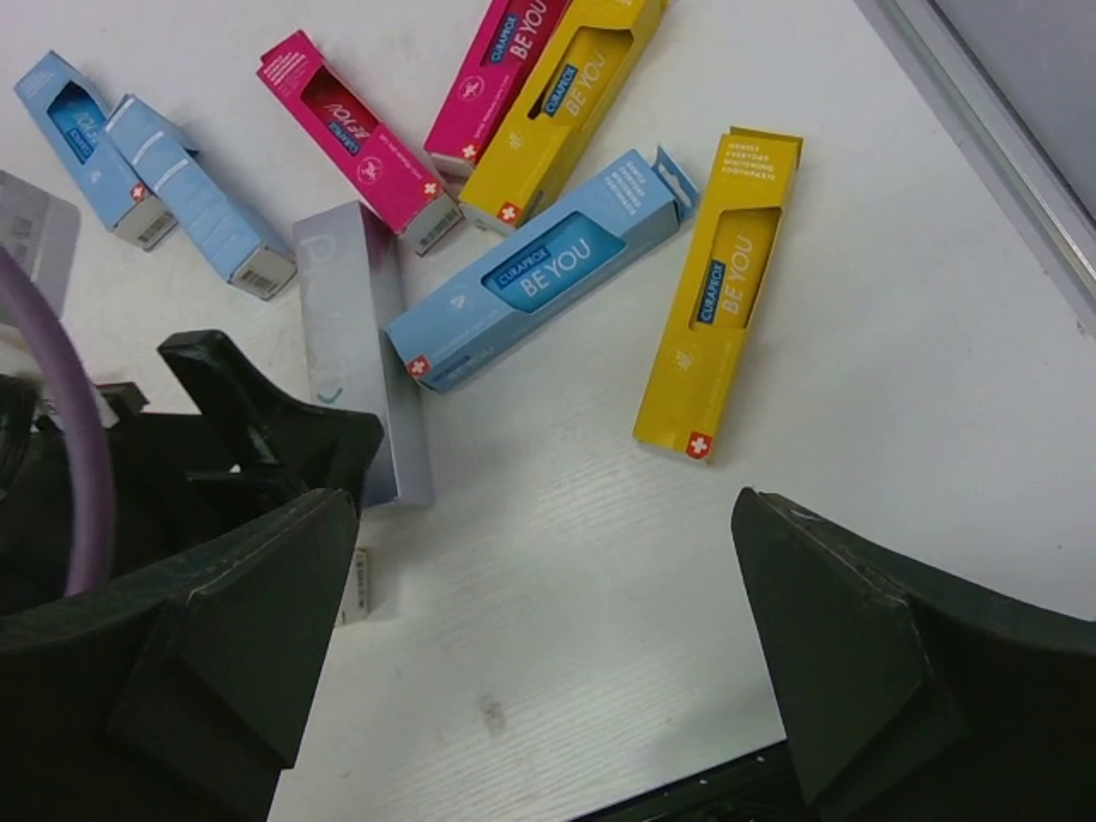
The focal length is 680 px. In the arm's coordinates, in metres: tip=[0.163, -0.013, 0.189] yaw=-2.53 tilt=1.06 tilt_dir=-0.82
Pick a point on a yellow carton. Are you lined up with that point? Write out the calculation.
Yellow carton: pixel (709, 324)
Spot straight below the gripper: (629, 513)
Gap right in the picture ≈ 0.043 m
Gap up in the picture ≈ 0.085 m
Picture right, in the arm's axes = (cos(yaw), sin(yaw)) = (cos(-2.53), sin(-2.53)) = (-0.819, -0.574)
Picture up, in the arm's axes = (-sin(yaw), cos(yaw)) = (0.574, -0.819)
Move = gap right × picture right + gap up × picture up = 0.043 × (-0.819, -0.574) + 0.085 × (0.574, -0.819) = (0.014, -0.094) m
New position = tip + move = (0.163, -0.013) + (0.014, -0.094) = (0.177, -0.107) m
Length of the move = √(0.014² + (-0.094)²) = 0.095 m
Lined up (within 0.02 m)? 0.095 ≥ 0.02, so no
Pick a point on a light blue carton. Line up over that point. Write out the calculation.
Light blue carton: pixel (619, 214)
Spot straight below the gripper: (629, 513)
Gap right in the picture ≈ 0.001 m
Gap up in the picture ≈ 0.143 m
Picture right, in the arm's axes = (cos(yaw), sin(yaw)) = (cos(-2.53), sin(-2.53)) = (-0.819, -0.574)
Picture up, in the arm's axes = (-sin(yaw), cos(yaw)) = (0.574, -0.819)
Move = gap right × picture right + gap up × picture up = 0.001 × (-0.819, -0.574) + 0.143 × (0.574, -0.819) = (0.081, -0.118) m
New position = tip + move = (0.163, -0.013) + (0.081, -0.118) = (0.244, -0.131) m
Length of the move = √(0.081² + (-0.118)²) = 0.143 m
Already lined up (within 0.02 m)? 0.143 ≥ 0.02, so no
